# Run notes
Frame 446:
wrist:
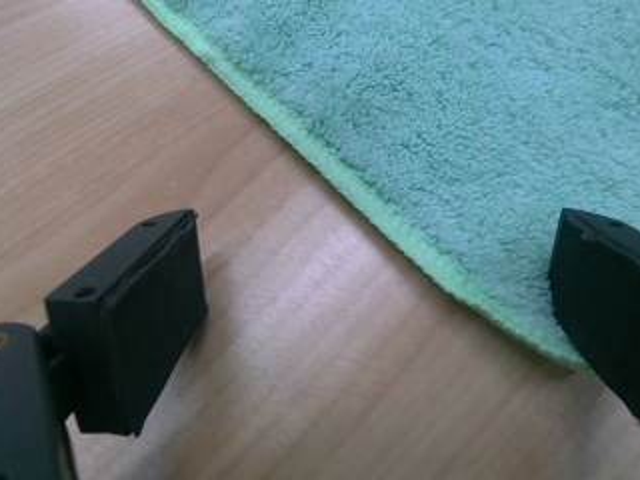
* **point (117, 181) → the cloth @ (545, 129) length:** 4.4 inches
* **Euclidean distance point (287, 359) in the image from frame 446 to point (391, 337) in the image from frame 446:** 0.9 inches
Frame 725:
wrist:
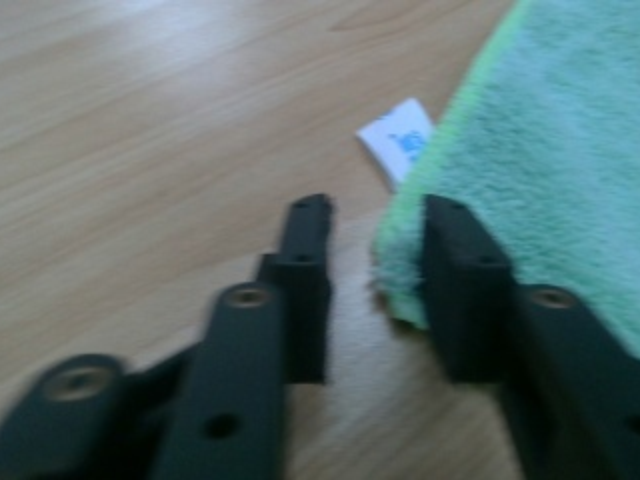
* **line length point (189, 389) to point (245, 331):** 0.5 inches
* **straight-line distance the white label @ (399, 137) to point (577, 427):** 3.9 inches
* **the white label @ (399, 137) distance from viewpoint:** 5.2 inches
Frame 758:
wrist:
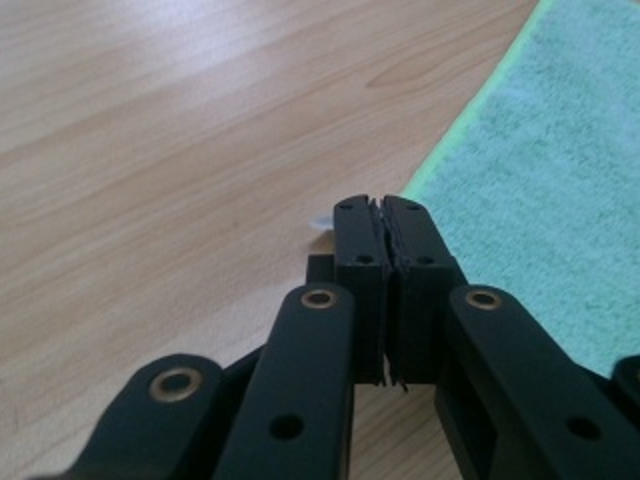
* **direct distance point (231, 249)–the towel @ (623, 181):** 6.1 inches
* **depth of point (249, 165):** 6.6 inches
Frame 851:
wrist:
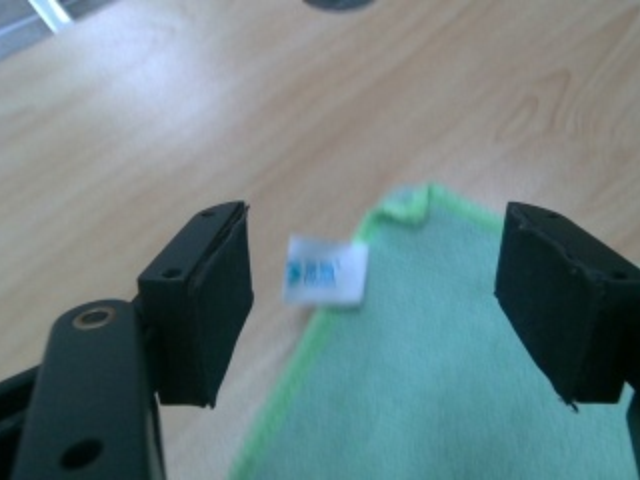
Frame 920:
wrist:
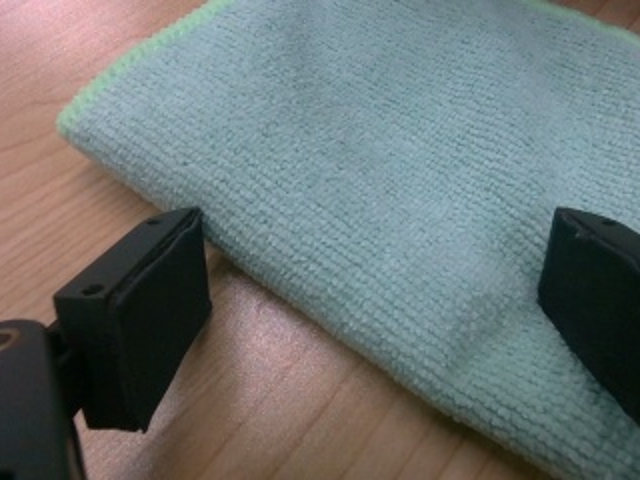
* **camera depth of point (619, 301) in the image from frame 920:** 2.6 inches
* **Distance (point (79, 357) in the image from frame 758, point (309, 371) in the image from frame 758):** 4.0 inches
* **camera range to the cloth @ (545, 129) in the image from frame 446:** 4.3 inches
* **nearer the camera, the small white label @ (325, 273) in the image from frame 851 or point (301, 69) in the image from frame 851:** the small white label @ (325, 273) in the image from frame 851
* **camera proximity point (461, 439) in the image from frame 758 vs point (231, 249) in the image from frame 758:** point (461, 439) in the image from frame 758
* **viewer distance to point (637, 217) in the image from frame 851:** 6.4 inches
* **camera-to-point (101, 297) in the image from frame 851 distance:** 6.5 inches
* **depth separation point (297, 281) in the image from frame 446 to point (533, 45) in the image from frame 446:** 0.8 inches
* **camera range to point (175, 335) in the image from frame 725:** 4.1 inches
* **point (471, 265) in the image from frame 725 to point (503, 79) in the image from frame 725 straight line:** 3.5 inches
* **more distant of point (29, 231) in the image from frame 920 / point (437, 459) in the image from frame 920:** point (29, 231) in the image from frame 920
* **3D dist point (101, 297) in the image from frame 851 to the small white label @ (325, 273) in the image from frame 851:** 3.3 inches
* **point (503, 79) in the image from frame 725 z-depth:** 5.3 inches
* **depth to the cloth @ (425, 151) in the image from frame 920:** 3.9 inches
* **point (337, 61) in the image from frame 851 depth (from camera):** 8.6 inches
